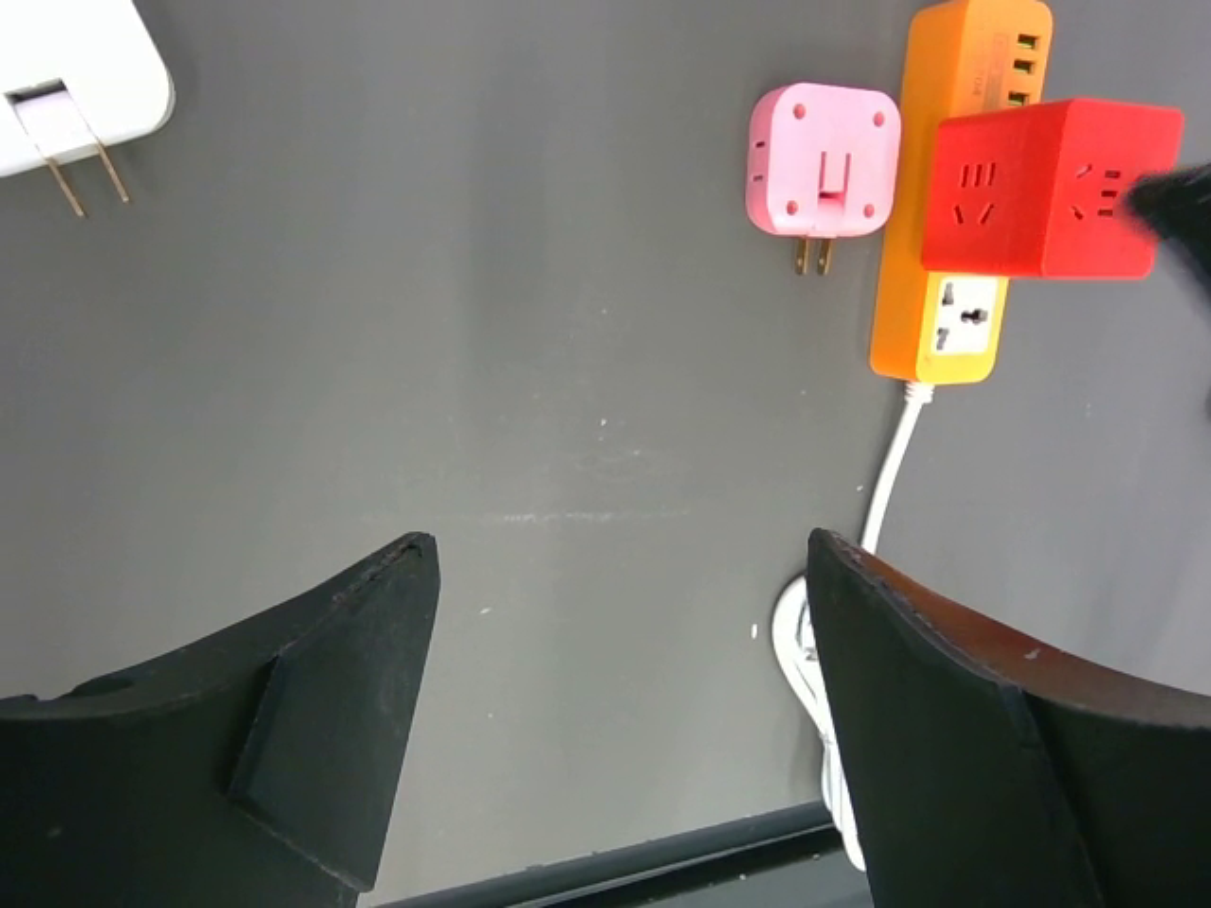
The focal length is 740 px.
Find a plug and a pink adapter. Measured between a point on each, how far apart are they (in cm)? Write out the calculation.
Plug: at (1032, 180), depth ≈ 25.6 cm
Pink adapter: at (822, 140), depth ≈ 29.3 cm
Difference in the image plane ≈ 7.0 cm
Depth difference = 29.3 − 25.6 = 3.7 cm
Total distance = √(difference in the image plane² + depth difference²) = √(7.0² + 3.7²) = 7.9 cm
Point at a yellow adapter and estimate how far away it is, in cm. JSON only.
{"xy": [977, 52], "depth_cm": 29.2}
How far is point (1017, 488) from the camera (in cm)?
42.4
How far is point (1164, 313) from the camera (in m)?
0.433
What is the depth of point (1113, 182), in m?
0.257
